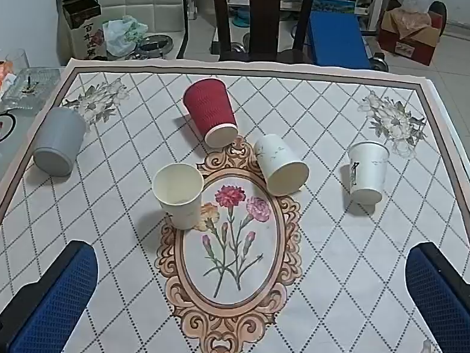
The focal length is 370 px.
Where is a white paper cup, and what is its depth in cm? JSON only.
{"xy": [368, 156], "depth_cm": 58.8}
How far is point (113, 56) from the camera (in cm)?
134.0
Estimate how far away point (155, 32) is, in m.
1.528
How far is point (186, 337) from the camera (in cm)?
43.8
